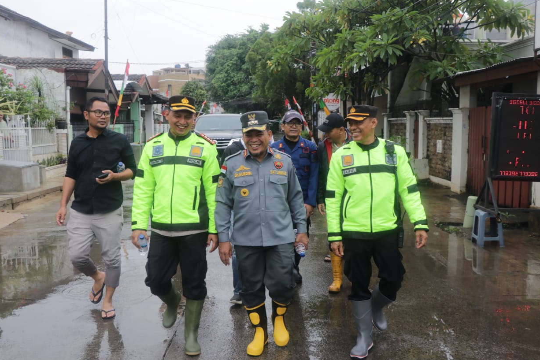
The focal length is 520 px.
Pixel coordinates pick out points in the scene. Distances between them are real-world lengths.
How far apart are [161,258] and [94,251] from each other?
11.8ft

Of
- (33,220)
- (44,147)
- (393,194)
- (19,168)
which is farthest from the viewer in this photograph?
(44,147)

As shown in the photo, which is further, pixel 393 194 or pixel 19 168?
pixel 19 168

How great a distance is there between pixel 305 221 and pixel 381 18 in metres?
10.4

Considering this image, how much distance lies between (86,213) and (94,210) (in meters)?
0.08

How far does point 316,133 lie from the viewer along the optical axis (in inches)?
938

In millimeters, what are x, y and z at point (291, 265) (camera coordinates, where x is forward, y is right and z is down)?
(3945, 162, 651)

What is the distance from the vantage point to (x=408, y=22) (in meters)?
12.8

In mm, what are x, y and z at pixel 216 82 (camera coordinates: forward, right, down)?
(47906, -4880, -8954)

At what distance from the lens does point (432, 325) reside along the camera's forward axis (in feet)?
14.7

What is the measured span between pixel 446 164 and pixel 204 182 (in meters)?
10.8

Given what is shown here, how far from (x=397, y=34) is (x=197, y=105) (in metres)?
40.2

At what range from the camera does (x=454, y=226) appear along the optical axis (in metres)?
8.76

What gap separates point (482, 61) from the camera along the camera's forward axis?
13.2 m

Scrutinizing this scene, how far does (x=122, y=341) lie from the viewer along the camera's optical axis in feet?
13.7

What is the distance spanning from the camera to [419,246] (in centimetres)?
386

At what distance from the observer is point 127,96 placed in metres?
26.2

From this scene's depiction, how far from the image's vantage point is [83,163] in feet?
15.3

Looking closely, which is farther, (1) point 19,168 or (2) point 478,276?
(1) point 19,168

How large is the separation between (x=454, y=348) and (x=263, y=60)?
3048 centimetres

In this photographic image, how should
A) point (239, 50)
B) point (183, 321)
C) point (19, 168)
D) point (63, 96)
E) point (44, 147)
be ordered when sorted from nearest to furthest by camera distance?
1. point (183, 321)
2. point (19, 168)
3. point (44, 147)
4. point (63, 96)
5. point (239, 50)

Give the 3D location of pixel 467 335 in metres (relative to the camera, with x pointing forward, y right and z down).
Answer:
(4.23, 1.61, 1.27)

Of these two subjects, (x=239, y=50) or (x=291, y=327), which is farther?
(x=239, y=50)
